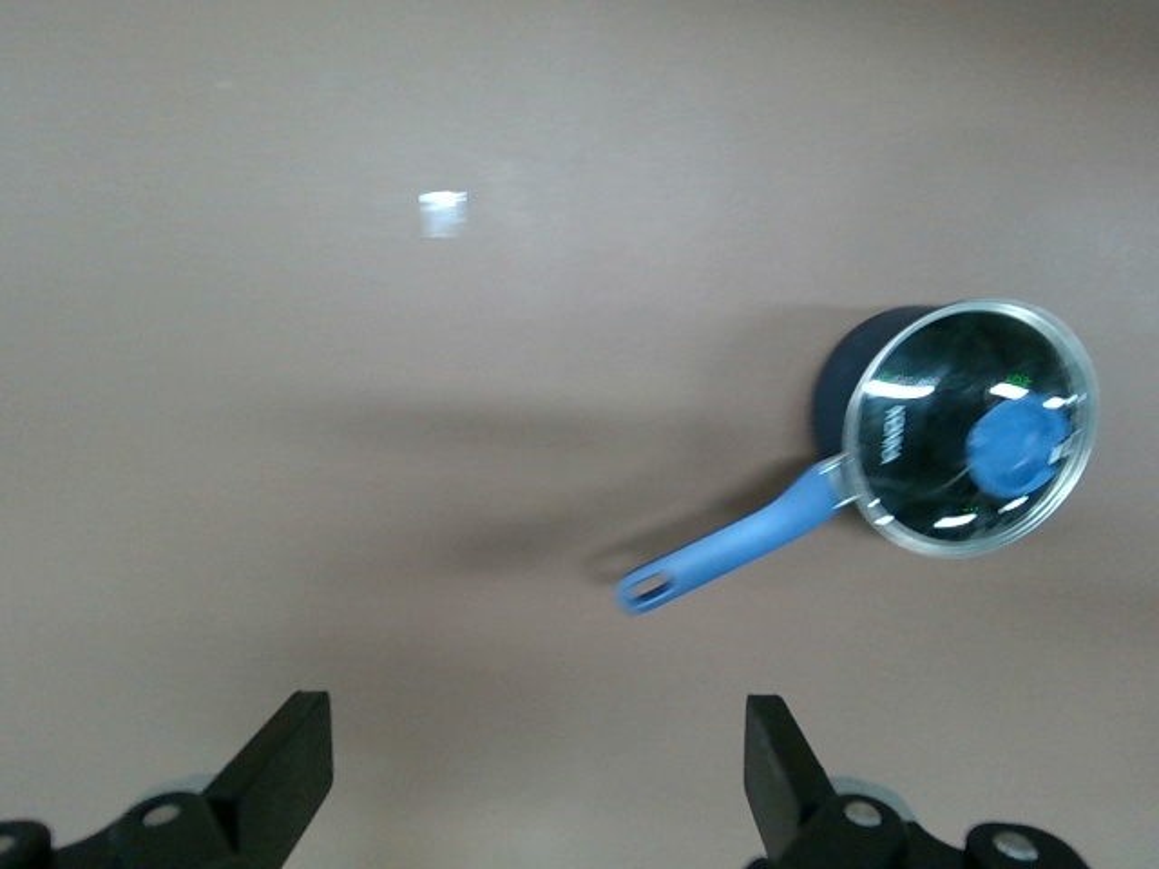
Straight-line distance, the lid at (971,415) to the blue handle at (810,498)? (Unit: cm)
roughly 11.5 cm
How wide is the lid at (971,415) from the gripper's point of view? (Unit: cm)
roughly 17.1 cm
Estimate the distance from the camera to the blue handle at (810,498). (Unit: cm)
roughly 46.6 cm
